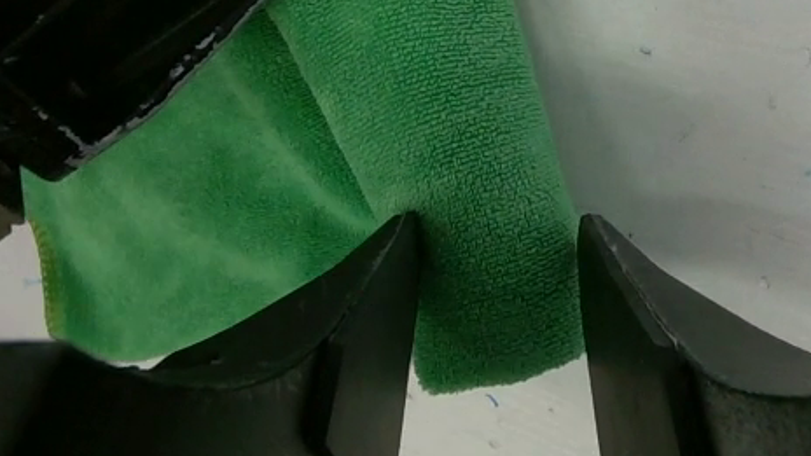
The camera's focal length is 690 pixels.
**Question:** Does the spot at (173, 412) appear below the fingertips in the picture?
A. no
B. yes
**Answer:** B

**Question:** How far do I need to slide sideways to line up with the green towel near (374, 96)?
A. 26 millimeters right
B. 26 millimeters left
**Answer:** B

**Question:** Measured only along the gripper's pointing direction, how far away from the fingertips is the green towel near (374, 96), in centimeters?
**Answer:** 1.8 centimeters.

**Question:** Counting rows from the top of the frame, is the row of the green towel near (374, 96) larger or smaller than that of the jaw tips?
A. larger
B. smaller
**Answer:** B

